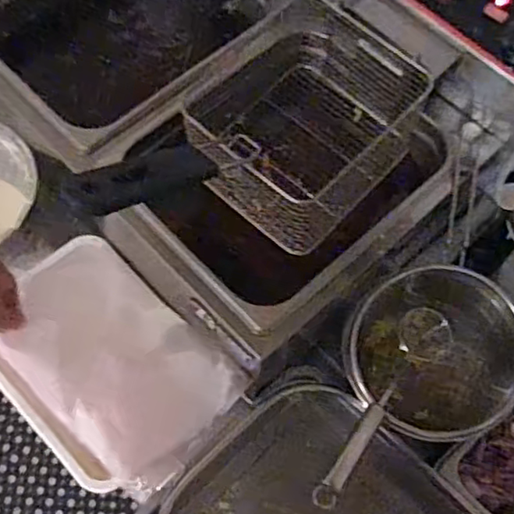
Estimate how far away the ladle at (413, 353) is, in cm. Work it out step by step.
Endpoints: (446, 319), (311, 500)
True span ≈ 23.3 cm
Span in pixels = √((446 - 311)² + (500 - 319)²) = 226 px
Focal length ≈ 620 px
Depth = focal length × true span / span in pixels = 620 × 23.3 / 226 = 63.9 cm
